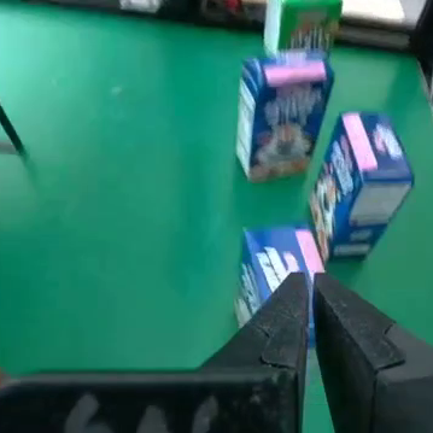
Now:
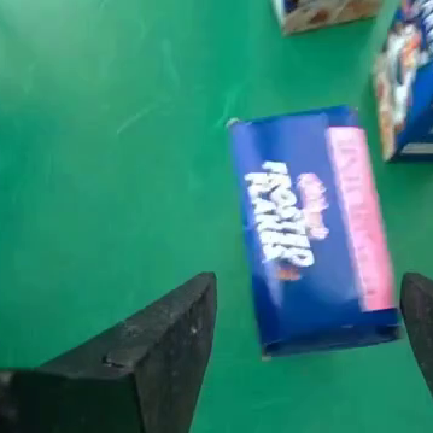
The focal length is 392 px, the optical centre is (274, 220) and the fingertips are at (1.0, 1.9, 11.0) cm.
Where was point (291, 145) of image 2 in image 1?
[275, 239]
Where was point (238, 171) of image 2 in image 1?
[250, 251]
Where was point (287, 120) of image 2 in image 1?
[271, 228]
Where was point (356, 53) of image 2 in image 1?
[298, 193]
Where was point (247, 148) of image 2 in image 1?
[253, 241]
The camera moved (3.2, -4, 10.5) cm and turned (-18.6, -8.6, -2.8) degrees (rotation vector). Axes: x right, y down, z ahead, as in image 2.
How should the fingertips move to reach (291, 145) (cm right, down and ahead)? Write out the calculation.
Same point in image 1: (275, 239)
Lens distortion: small
Corrected for the turn = (275, 239) rotated by (18.6, 8.6, 2.8) degrees = (338, 110)
Disparity in x = 338 - 291 = 47 px
Pixels from centre = 338 - 274 = 64 px
Depth = (focal length * move right - pixels from centre * move ahead) / disparity = (392 * 3.2 - 64 * 10.5) / 47 = (1254.4 - 672) / 47 = 582.4 / 47 = 12.4 cm
Right of the camera = (x - centre x) * depth / focal length = (291 - 274) * 12.4 / 392 = 0.5 cm
Down from the camera = (y - centre y) * depth / focal length = (145 - 220) * 12.4 / 392 = -2.4 cm
Offset = (right, down, depth) - fingertips = (0.5, -2.4, 12.4) - (1.0, 1.9, 11.0) = (-0.5, -4.3, 1.4) cm
Between the fingers? no
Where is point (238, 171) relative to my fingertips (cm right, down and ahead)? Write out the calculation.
Same point in image 1: (250, 251)
Lens distortion: small
Corrected for the turn = (250, 251) rotated by (18.6, 8.6, 2.8) degrees = (311, 122)
Disparity in x = 311 - 238 = 73 px
Pixels from centre = 311 - 274 = 37 px
Depth = (focal length * move right - pixels from centre * move ahead) / disparity = (392 * 3.2 - 37 * 10.5) / 73 = (1254.4 - 388.5) / 73 = 865.9 / 73 = 11.9 cm
Right of the camera = (x - centre x) * depth / focal length = (238 - 274) * 11.9 / 392 = -1.1 cm
Down from the camera = (y - centre y) * depth / focal length = (171 - 220) * 11.9 / 392 = -1.5 cm
Offset = (right, down, depth) - fingertips = (-1.1, -1.5, 11.9) - (1.0, 1.9, 11.0) = (-2.1, -3.4, 0.9) cm
Between the fingers? no
